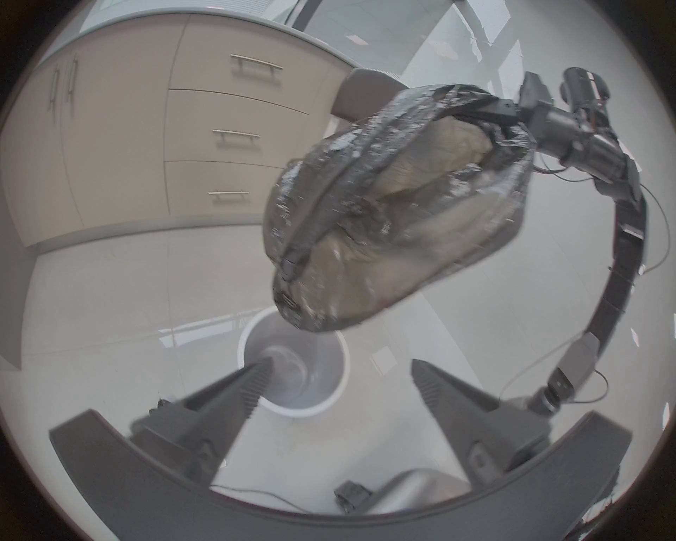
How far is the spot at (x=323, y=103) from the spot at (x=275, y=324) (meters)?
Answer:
0.719 m.
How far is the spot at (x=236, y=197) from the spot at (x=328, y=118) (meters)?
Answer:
0.463 m.
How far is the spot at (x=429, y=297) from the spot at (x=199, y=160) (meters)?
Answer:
1.355 m.
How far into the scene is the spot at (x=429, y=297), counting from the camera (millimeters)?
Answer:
1114 mm.
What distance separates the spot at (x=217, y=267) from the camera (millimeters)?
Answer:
627 mm.
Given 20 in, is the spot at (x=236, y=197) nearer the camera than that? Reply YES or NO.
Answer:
NO.
